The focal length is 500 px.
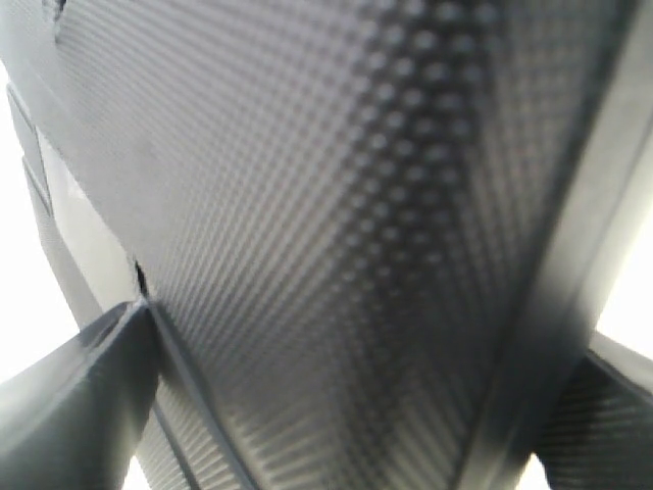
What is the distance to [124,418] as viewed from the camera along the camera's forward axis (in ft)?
0.323

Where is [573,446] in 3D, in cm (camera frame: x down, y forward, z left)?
(3.9, 8.9, -4.4)

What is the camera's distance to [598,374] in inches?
3.24

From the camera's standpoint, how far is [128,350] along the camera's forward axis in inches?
3.87

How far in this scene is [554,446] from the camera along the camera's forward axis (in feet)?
0.305

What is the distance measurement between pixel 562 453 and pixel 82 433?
0.083 metres

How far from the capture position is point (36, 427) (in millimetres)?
70

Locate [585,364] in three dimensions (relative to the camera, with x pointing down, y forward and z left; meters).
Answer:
(0.024, 0.085, -0.043)

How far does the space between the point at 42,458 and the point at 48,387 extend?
0.035 ft

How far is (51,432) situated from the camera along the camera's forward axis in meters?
0.073

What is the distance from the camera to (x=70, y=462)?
7.9 cm

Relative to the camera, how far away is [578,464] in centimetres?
8.9

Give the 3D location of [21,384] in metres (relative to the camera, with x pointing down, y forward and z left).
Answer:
(0.025, 0.078, 0.046)

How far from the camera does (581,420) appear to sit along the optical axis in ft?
0.284

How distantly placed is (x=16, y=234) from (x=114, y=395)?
1.159 feet
